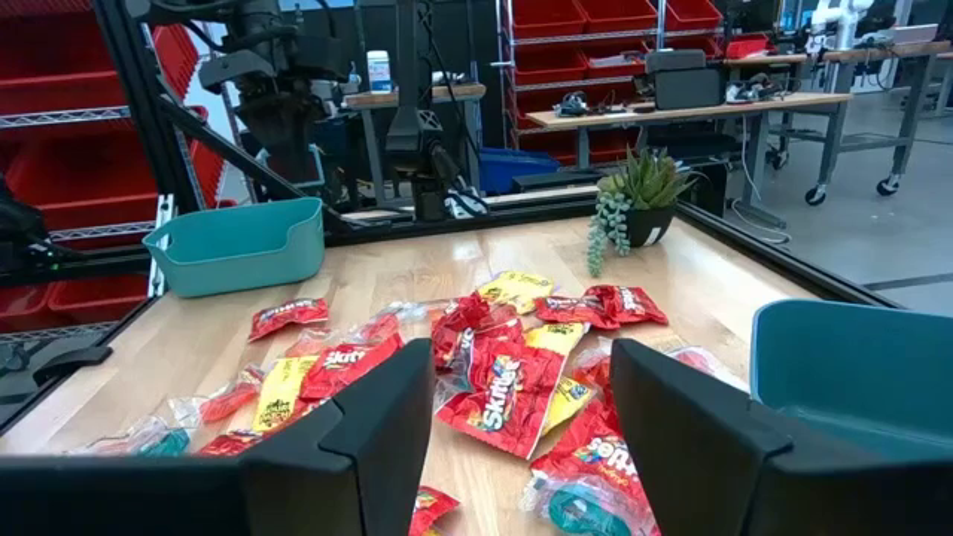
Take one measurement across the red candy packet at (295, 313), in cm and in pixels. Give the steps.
Real size ≈ 7.7 cm
Edges: (251, 326), (326, 305)
Apparent size = √((326 − 251)² + (326 − 305)²) = 78 px
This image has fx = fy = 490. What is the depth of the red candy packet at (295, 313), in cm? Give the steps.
Distance from the camera = focal length × real size ÷ apparent size = 490 × 7.7 ÷ 78 = 48.4 cm
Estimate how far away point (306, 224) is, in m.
0.60
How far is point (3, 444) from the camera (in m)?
0.36
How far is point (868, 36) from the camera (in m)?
2.75
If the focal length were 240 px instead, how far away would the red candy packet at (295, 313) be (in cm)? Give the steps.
Distance from the camera = focal length × real size ÷ apparent size = 240 × 7.7 ÷ 78 = 23.7 cm
